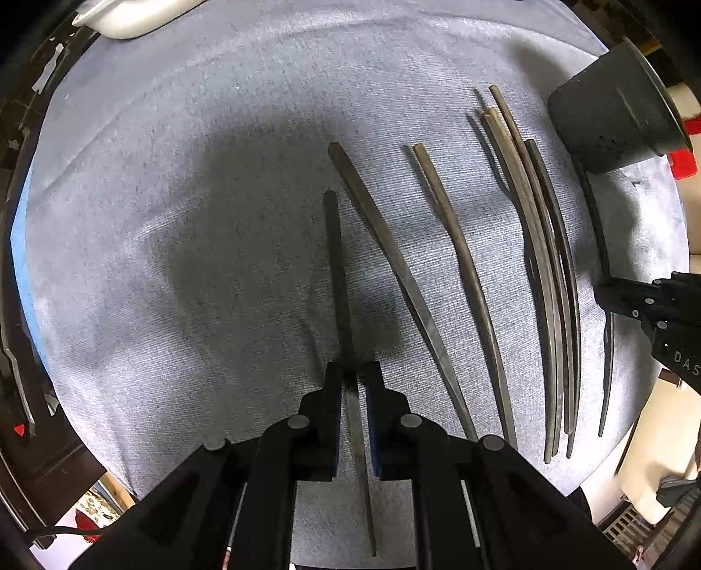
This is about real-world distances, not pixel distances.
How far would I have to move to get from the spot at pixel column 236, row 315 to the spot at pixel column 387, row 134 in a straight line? approximately 96 millimetres
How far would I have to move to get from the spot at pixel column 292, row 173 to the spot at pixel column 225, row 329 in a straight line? approximately 68 millimetres
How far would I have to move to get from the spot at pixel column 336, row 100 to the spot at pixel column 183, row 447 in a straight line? approximately 182 millimetres
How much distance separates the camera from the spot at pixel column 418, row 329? approximately 103 millimetres
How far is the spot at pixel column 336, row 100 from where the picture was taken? approximately 93 millimetres
